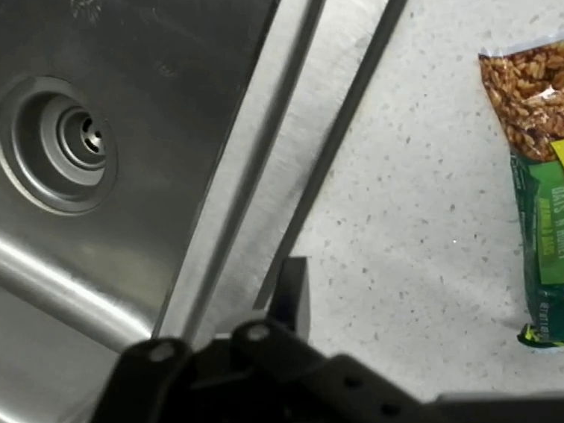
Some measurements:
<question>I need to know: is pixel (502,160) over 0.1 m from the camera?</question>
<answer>yes</answer>
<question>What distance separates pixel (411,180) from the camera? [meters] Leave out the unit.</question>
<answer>0.242</answer>
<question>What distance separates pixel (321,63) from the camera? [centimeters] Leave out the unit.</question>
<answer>23.5</answer>
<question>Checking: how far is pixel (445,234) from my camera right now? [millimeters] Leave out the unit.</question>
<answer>245</answer>
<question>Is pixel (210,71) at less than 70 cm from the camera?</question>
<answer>yes</answer>
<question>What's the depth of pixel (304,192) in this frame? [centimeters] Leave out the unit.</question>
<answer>25.9</answer>
